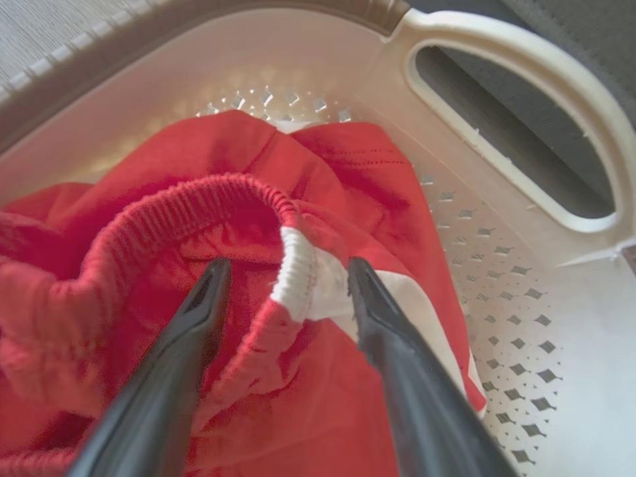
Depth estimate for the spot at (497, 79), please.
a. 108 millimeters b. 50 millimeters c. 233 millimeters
c
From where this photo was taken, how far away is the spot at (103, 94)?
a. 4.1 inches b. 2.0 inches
a
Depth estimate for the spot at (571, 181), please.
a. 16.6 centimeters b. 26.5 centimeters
b
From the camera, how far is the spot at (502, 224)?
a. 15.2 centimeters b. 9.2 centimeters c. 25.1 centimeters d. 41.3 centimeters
a
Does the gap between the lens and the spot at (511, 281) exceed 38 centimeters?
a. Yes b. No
b
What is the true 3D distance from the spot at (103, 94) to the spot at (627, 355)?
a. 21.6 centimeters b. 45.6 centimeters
a
